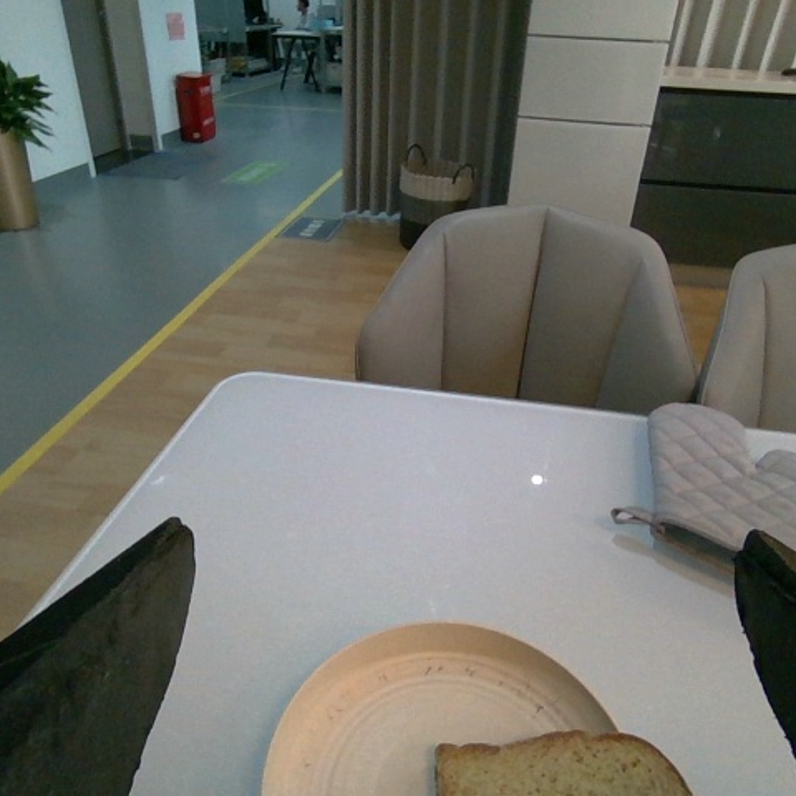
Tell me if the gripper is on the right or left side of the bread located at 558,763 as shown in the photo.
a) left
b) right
a)
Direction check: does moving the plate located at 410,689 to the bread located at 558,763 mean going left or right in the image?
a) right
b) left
a)
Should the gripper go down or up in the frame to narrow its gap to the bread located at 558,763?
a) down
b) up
a)
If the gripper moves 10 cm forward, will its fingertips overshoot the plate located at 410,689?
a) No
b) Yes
a)
